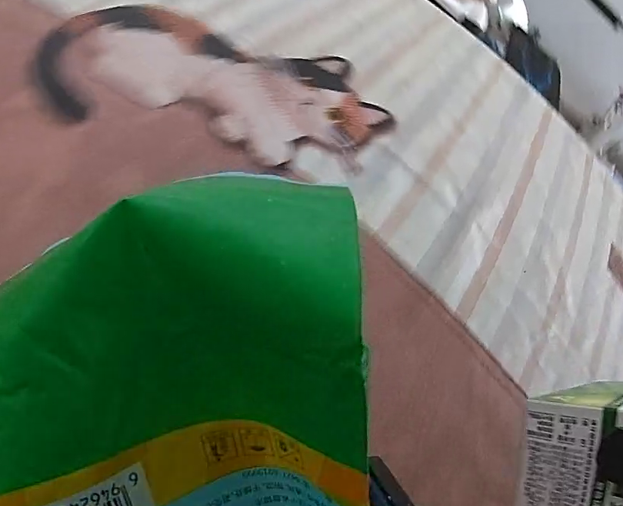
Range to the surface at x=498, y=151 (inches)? 20.7
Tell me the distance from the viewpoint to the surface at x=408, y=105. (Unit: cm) 49.5
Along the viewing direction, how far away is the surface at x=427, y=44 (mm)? 577
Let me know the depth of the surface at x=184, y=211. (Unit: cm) 8.0
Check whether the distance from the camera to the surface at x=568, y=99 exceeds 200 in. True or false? false
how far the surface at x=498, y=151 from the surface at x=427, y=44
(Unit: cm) 17.0
